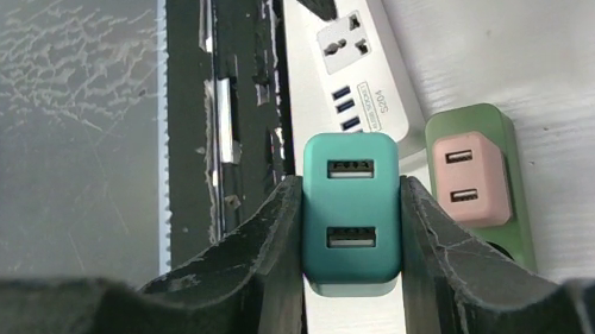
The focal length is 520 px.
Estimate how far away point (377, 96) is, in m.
0.314
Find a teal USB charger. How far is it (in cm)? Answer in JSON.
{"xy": [351, 247], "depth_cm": 12.7}
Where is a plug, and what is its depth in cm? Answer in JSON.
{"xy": [470, 178], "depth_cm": 23.0}
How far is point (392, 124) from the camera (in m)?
0.305
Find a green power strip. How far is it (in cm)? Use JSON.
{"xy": [481, 119], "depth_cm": 28.2}
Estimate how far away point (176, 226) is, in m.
0.407
